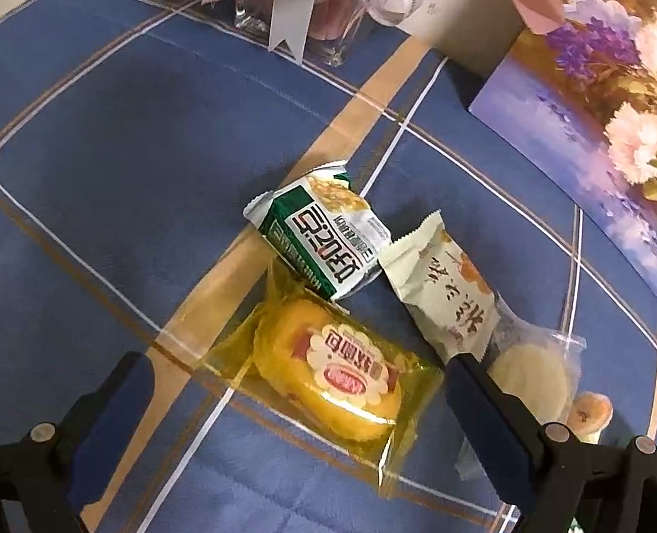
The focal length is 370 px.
So how far away from us is the yellow cake pack at column 329, row 372 in this picture? Report lengths in millimeters.
Roughly 145mm.

So how far away from us is the spot at column 365, row 8 in this picture? Report lengths in millimeters.
Roughly 169mm.

So how far away from us is the spot at column 393, row 434 in this picture? Report lengths in millimeters.
Roughly 175mm.

So how far away from us is the spot at column 142, row 509 in this picture? Report lengths in millimeters.
Roughly 130mm.

So how far away from us is the spot at column 105, row 210 in this picture? Report lengths in millimeters.
Roughly 177mm.

So how far away from us is the spot at column 380, row 446 in this picture? Report lengths in millimeters.
Roughly 175mm.

Determine whether the spot at column 406, row 117 is positioned farther from the camera than the spot at column 48, row 214.
Yes.

I want to know how far the spot at column 393, row 434 is from the yellow cake pack at column 329, row 372. Report lengths in millimeters.
Roughly 64mm.

